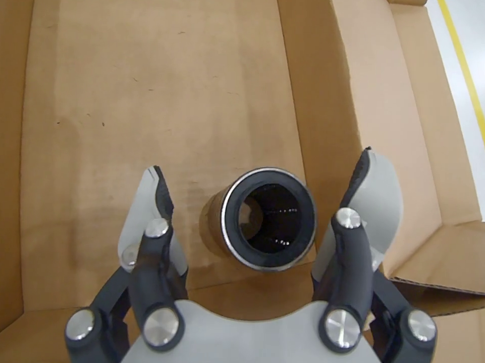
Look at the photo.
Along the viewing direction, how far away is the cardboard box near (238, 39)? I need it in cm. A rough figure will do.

I'd estimate 21cm.

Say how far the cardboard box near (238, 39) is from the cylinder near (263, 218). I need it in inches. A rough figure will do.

Around 6in, point to point.

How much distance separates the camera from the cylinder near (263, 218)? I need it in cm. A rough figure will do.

I'd say 19cm.

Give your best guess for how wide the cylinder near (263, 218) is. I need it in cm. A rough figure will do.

5cm, roughly.

